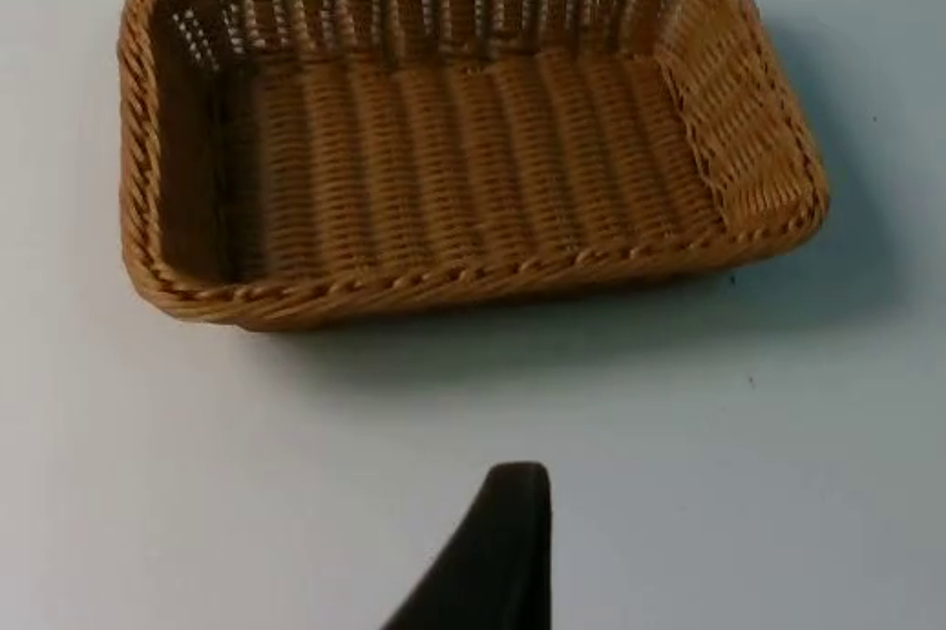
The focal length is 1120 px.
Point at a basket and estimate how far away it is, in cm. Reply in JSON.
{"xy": [391, 128], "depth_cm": 55.7}
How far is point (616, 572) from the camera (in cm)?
45.0
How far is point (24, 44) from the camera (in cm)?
55.6
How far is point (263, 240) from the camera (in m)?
0.509
